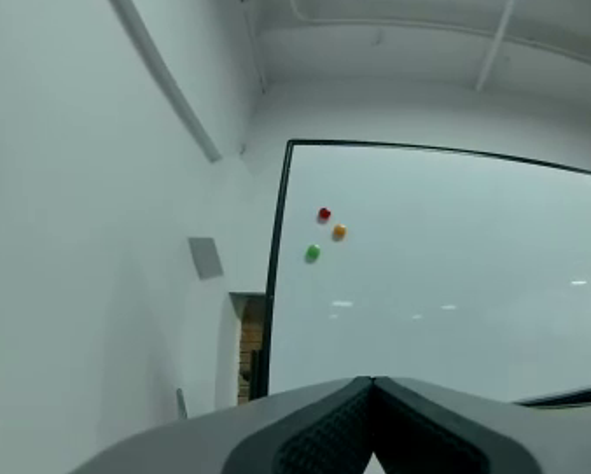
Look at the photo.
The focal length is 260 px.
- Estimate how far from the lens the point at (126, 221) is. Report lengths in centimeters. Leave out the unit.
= 94.4
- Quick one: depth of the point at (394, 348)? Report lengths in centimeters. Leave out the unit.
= 48.8
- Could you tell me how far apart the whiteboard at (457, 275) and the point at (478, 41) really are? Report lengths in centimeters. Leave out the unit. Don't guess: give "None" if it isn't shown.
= 191.1
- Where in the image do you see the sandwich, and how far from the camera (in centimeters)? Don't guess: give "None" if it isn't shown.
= None
